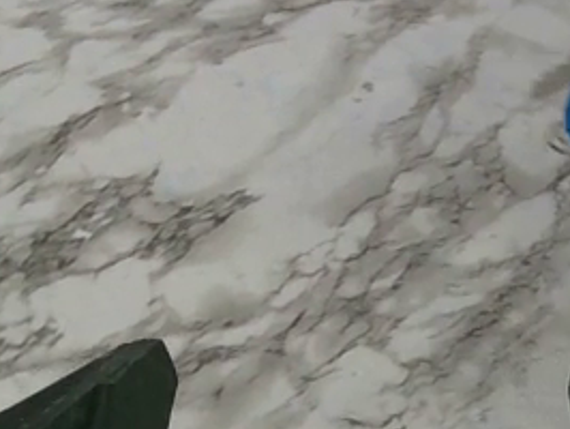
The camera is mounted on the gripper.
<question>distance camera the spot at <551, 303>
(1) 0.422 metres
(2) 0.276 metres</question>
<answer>1</answer>
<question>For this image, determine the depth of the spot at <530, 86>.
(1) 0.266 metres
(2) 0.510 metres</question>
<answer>2</answer>
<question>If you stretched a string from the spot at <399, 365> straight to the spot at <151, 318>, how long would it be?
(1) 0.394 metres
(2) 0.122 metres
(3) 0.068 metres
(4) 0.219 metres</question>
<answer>2</answer>
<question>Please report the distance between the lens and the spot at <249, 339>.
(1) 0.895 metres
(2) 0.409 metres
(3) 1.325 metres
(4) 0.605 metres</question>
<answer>2</answer>
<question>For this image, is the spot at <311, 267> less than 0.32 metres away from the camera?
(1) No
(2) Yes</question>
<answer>1</answer>
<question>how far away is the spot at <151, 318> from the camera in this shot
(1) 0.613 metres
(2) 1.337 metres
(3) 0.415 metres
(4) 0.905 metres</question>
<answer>3</answer>
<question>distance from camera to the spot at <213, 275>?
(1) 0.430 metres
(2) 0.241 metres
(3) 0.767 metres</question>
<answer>1</answer>
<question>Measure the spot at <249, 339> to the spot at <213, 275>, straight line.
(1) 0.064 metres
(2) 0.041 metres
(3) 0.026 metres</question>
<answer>2</answer>
